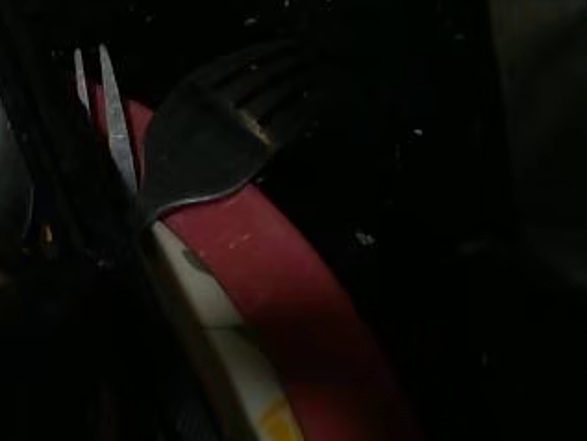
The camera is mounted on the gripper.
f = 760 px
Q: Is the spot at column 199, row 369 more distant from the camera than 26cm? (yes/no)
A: no
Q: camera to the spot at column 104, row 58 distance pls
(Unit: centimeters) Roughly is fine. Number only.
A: 14
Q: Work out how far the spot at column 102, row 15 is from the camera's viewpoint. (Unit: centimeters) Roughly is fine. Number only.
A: 18
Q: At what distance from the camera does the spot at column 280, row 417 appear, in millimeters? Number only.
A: 111
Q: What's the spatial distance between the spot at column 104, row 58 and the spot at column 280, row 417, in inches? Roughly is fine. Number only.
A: 3
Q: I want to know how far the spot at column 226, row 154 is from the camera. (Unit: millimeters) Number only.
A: 139
